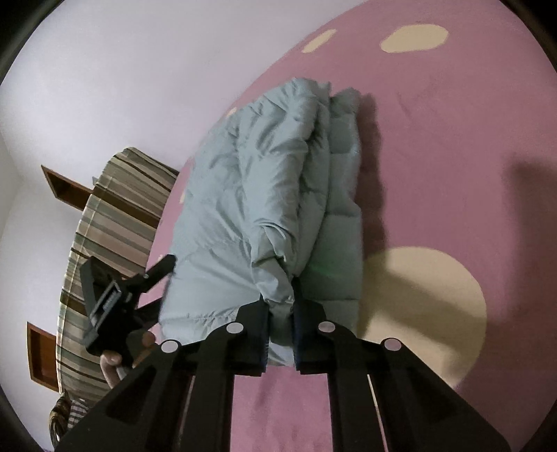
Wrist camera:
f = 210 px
Out of pixel x=268, y=114 and pixel x=288, y=399, the one further from the camera is pixel x=268, y=114.
The depth at pixel x=378, y=284 is one hundred seventeen millimetres.
A string stretched from pixel x=462, y=228 to pixel x=378, y=284 would measure sixty-two millimetres.
The distance between the camera and pixel x=462, y=228 comes out to eighty-six millimetres.
Seen from the camera, pixel x=130, y=128 lies at a depth of eight hundred six millimetres.
In camera coordinates, pixel x=445, y=233 has a depth of ninety-four millimetres.
The range from the camera to pixel x=339, y=119 is one hundred fifty-five millimetres.
